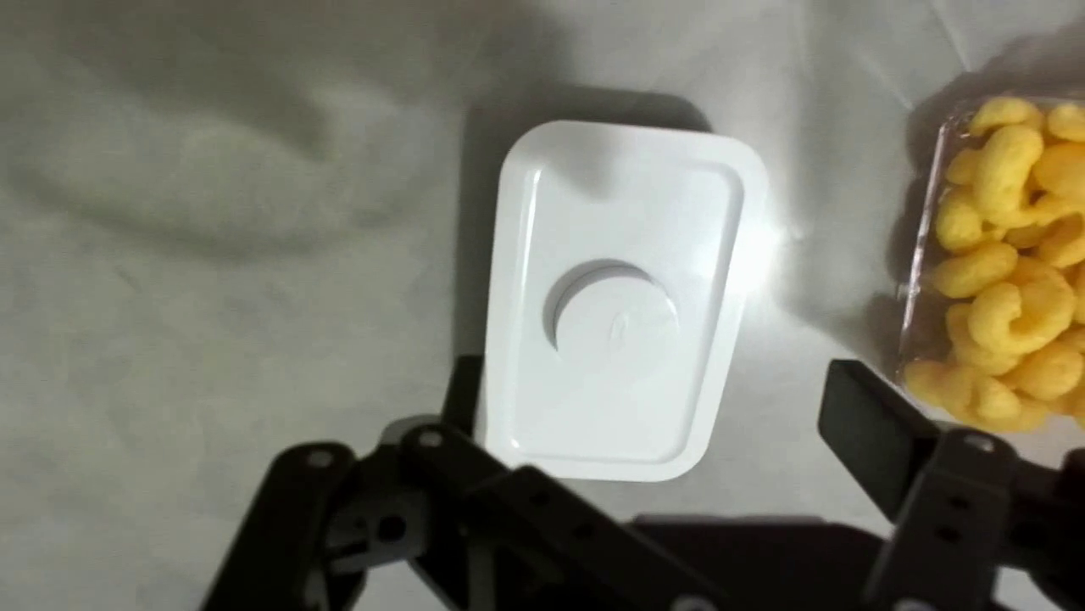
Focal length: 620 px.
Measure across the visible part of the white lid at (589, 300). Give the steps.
Actual size ≈ 10.9 cm
Edge pixels: (490, 291), (740, 314)
Size in the image = √((740 - 490)² + (314 - 291)²) = 251 px
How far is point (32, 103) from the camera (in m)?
0.245
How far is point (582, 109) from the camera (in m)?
0.255
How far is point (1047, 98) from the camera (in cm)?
25.0
